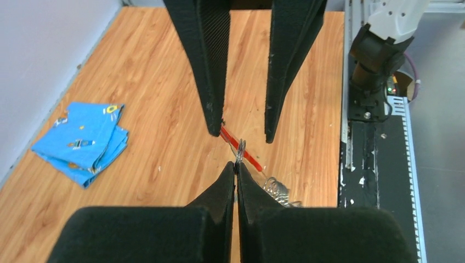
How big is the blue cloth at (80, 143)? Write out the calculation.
Real size ≈ 19.1 cm
Edges: (58, 169), (117, 104)
Size in pixels = √((117 - 58)² + (169 - 104)²) = 88 px
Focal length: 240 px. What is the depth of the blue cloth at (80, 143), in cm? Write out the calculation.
Distance from the camera = focal length · real size / size in pixels = 240 · 19.1 / 88 = 52.1 cm
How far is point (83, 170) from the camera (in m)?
0.50
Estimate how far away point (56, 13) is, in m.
0.62
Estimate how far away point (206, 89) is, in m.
0.11
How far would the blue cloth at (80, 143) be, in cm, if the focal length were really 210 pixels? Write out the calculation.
Distance from the camera = focal length · real size / size in pixels = 210 · 19.1 / 88 = 45.6 cm
